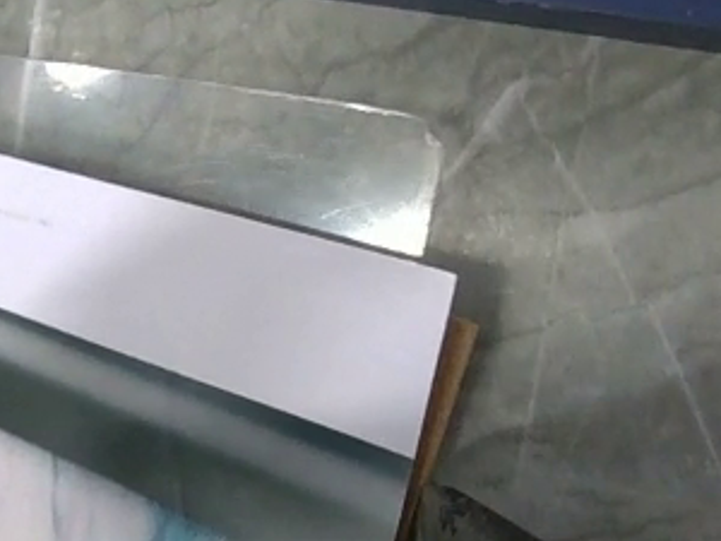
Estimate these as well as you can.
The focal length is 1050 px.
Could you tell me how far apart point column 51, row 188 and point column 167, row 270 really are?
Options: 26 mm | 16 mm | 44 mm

26 mm

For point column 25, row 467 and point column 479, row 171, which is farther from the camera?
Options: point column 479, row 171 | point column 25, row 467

point column 25, row 467

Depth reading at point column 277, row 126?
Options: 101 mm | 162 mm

162 mm

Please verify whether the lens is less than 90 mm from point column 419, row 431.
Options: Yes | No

No

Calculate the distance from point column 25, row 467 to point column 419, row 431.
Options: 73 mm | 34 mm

73 mm

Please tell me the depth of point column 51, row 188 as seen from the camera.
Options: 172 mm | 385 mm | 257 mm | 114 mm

172 mm

